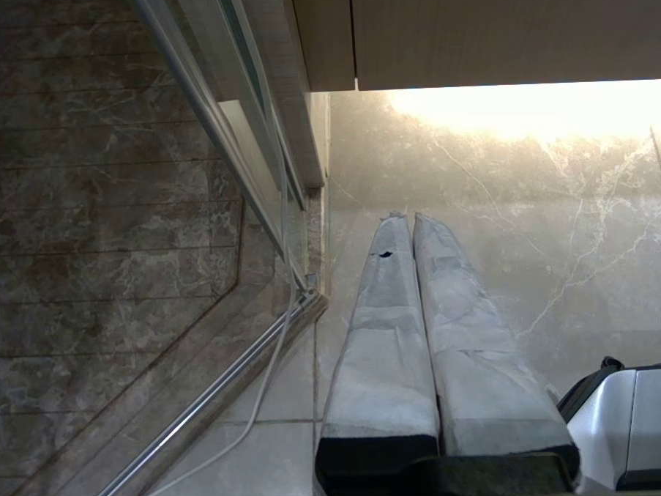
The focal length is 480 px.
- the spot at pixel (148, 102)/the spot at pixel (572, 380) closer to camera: the spot at pixel (572, 380)
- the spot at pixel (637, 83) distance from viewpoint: 28.1 in
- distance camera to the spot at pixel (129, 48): 33.8 in
